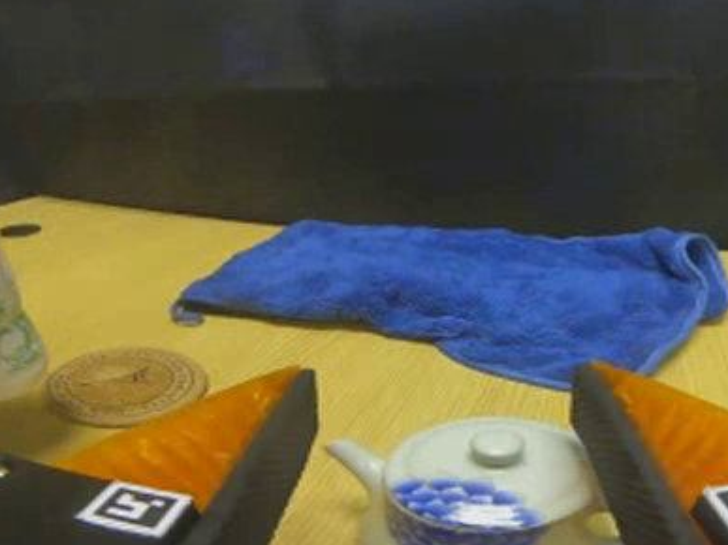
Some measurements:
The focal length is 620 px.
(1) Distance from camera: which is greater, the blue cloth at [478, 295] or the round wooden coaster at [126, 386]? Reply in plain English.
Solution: That's the blue cloth.
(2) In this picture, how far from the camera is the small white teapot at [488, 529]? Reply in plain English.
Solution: Close to 14 centimeters.
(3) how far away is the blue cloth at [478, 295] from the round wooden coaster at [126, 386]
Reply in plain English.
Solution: Approximately 24 centimeters.
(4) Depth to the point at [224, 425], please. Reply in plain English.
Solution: Depth: 12 centimeters.
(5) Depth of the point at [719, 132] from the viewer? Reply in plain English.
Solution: Its depth is about 46 centimeters.
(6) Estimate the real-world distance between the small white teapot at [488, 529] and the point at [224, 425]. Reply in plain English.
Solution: I get 7 centimeters.
